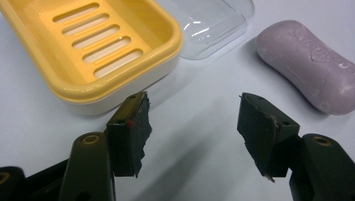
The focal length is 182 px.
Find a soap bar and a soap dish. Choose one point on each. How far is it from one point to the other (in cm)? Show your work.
Soap bar: at (312, 63), depth ~ 13.9 cm
Soap dish: at (95, 46), depth ~ 14.7 cm
Gap in the image plane ~ 17.2 cm
Depth gap = 14.7 - 13.9 = 0.8 cm
Straight-line distance = sqrt(gap in the image plane**2 + depth gap**2) = sqrt(17.2**2 + 0.8**2) = 17.2 cm
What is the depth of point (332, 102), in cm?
13.2
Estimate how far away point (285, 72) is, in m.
0.154
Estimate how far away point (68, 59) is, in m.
0.137
